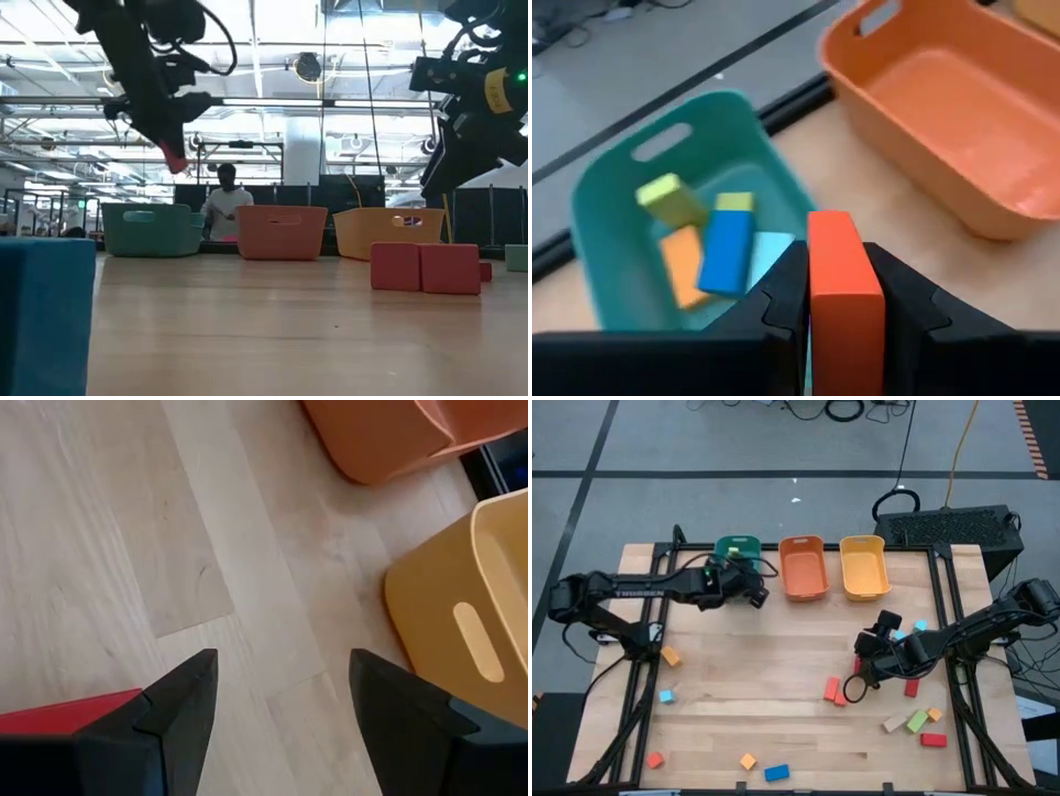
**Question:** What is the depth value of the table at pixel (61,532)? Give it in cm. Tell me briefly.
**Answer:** Close to 16.9 cm.

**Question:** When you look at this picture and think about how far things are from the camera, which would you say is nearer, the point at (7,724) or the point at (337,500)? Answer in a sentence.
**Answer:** The point at (7,724) is closer.

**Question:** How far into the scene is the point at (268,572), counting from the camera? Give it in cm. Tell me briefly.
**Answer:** 22.2 cm, roughly.

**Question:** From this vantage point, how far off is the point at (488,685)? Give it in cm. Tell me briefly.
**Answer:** Maybe 20.4 cm.

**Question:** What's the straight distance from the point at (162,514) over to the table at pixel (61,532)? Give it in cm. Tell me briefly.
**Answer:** Approximately 5.3 cm.

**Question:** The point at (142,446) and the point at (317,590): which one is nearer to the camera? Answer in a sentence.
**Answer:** The point at (142,446) is closest.

